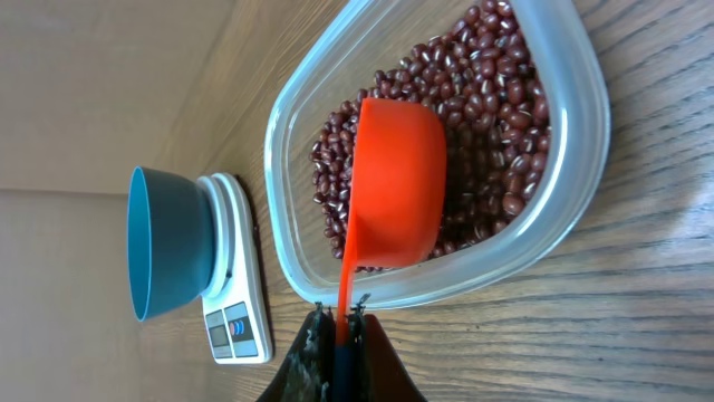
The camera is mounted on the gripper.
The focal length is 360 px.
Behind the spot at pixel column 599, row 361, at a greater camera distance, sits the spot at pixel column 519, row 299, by 1.0 in.
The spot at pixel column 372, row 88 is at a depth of 7.2 in.
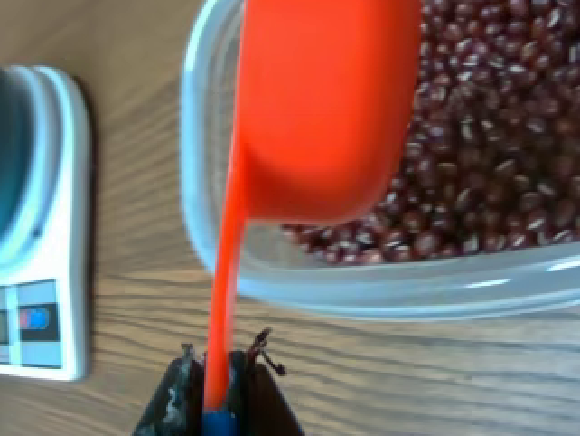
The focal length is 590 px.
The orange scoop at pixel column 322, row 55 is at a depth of 3.7 in.
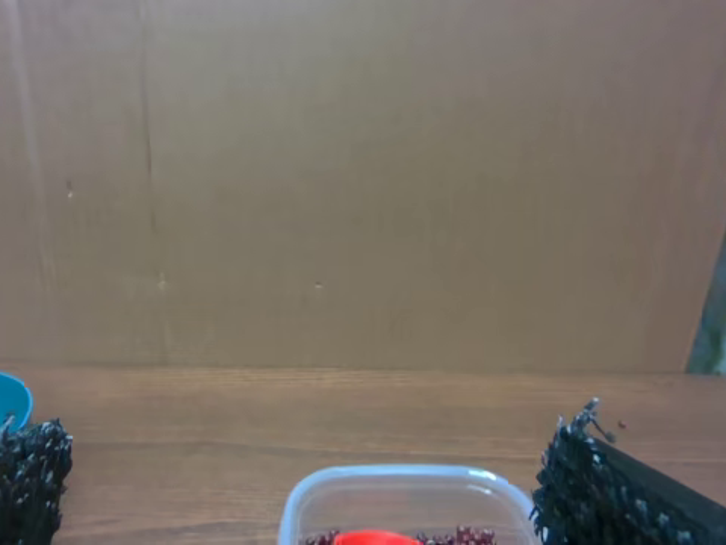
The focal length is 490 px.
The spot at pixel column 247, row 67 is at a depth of 20.1 in.
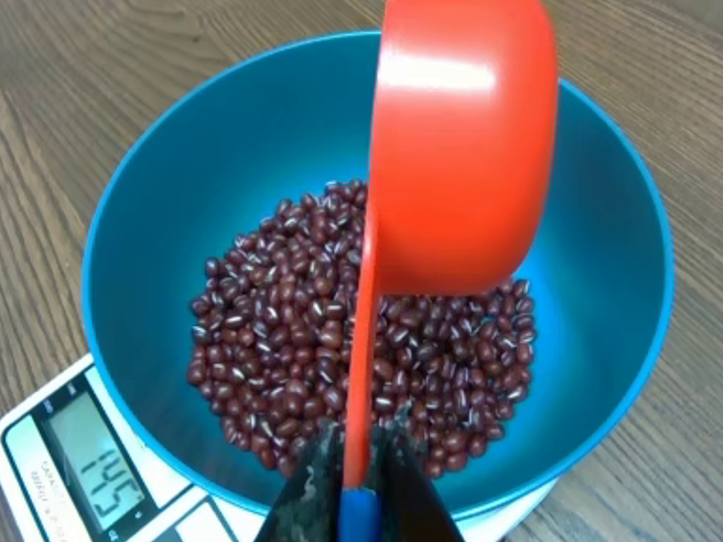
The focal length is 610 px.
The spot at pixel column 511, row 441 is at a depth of 7.7 in.
